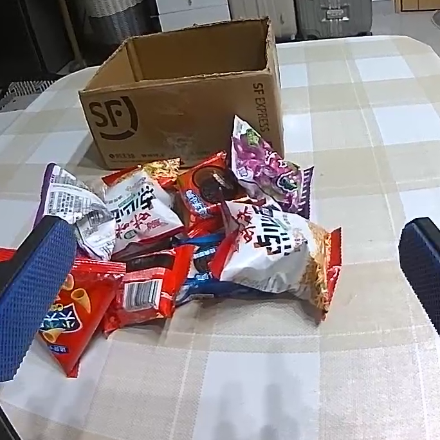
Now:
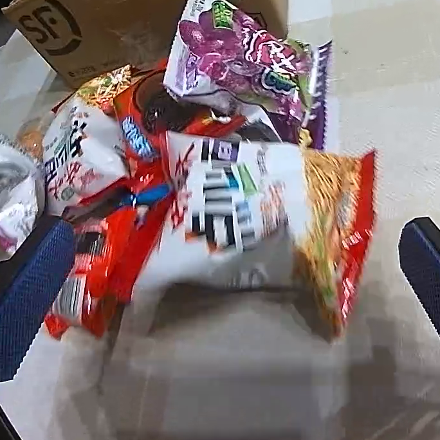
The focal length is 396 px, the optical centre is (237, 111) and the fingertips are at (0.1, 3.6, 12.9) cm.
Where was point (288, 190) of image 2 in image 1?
[303, 231]
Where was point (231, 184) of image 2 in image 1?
[275, 224]
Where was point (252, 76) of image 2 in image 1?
[273, 178]
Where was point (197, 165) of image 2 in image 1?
[254, 214]
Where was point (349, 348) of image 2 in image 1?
[330, 333]
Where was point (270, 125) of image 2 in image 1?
[279, 208]
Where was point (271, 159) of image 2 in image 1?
[290, 219]
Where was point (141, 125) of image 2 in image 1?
[200, 195]
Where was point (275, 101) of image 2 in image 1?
[282, 195]
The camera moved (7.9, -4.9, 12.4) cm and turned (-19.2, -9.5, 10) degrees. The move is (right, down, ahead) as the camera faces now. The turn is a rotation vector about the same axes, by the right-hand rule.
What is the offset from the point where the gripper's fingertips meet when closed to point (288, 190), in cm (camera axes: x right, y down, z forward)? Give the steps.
In image 1: (303, 231)
Lens distortion: small
With the camera's turn undone = (303, 231) rotated by (19.2, 9.5, -10) degrees = (378, 78)
Disparity in y = 78 - 190 = -112 px
Pixels from centre = 78 - 111 = -33 px
Depth = (focal length × move down - pixels from centre × move ahead) / disparity = (396 × (-4.9) - (-33) × 12.4) / (-112) = (-1940.4 - (-409.2)) / (-112) = -1531.2 / (-112) = 13.7 cm
Right of the camera = (x - centre x) × depth / focal length = (288 - 237) × 13.7 / 396 = 1.8 cm
Down from the camera = (y - centre y) × depth / focal length = (190 - 111) × 13.7 / 396 = 2.7 cm
From the fingertips = (right, down, depth) - fingertips = (1.8, 2.7, 13.7) - (0.1, 3.6, 12.9) = (1.7, -0.9, 0.8) cm
Would closing now pinch that exact spot? maybe
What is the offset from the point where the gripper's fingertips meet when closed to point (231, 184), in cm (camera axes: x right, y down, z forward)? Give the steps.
In image 1: (275, 224)
Lens distortion: small
With the camera's turn undone = (275, 224) rotated by (19.2, 9.5, -10) degrees = (348, 76)
Disparity in x = 348 - 231 = 117 px
Pixels from centre = 348 - 237 = 111 px
Depth = (focal length × move right - pixels from centre × move ahead) / disparity = (396 × 7.9 - 111 × 12.4) / 117 = (3128.4 - 1376.4) / 117 = 1752 / 117 = 15.0 cm
Right of the camera = (x - centre x) × depth / focal length = (231 - 237) × 15.0 / 396 = -0.2 cm
Down from the camera = (y - centre y) × depth / focal length = (184 - 111) × 15.0 / 396 = 2.8 cm
From the fingertips = (right, down, depth) - fingertips = (-0.2, 2.8, 15.0) - (0.1, 3.6, 12.9) = (-0.3, -0.8, 2.1) cm
Would closing now pinch that exact spot? no
